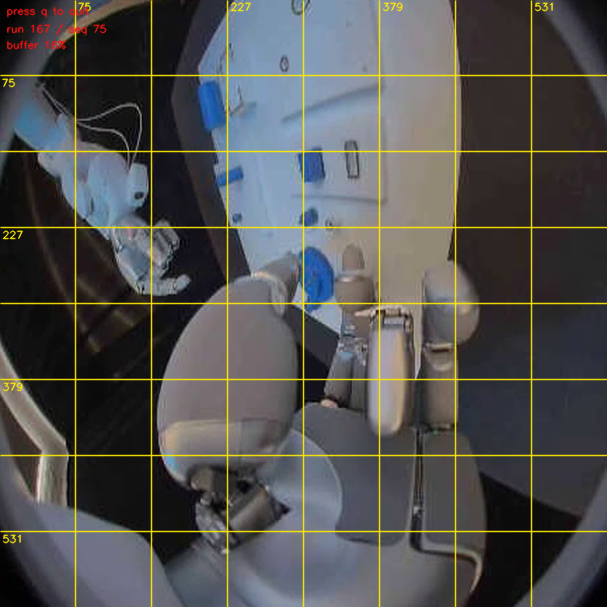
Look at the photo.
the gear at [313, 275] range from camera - 23.0 centimeters.
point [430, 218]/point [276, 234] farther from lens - Point [276, 234].
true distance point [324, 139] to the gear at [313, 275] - 12.5 centimeters.
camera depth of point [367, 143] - 11.7 centimeters.
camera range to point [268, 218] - 27.0 centimeters.
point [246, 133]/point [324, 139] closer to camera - Point [324, 139].
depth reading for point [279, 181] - 20.9 centimeters.
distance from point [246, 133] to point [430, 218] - 23.8 centimeters.
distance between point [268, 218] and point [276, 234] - 2.4 centimeters.
